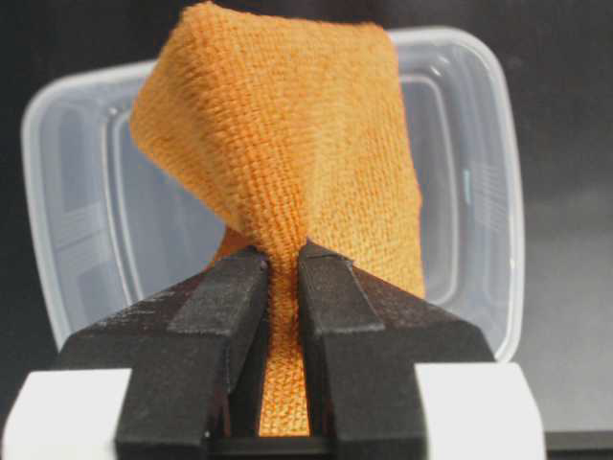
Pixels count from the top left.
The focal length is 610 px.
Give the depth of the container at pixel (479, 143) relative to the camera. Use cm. Approximately 32 cm
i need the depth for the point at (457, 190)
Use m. Approximately 0.33 m
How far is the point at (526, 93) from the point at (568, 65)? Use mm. Approximately 26 mm
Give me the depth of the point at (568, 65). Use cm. Approximately 32 cm
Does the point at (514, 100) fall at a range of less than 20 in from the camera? Yes
